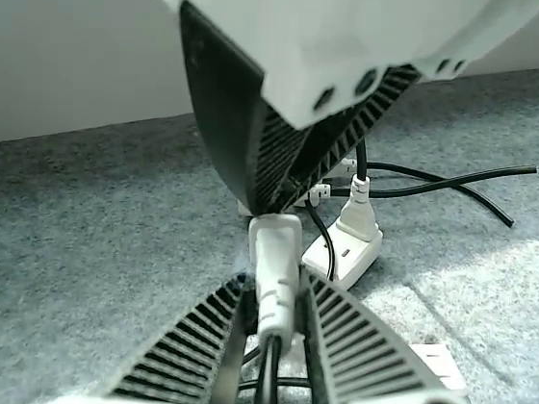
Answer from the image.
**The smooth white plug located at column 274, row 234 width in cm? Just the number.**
1.2

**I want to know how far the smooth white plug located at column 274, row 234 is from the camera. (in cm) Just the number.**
12.8

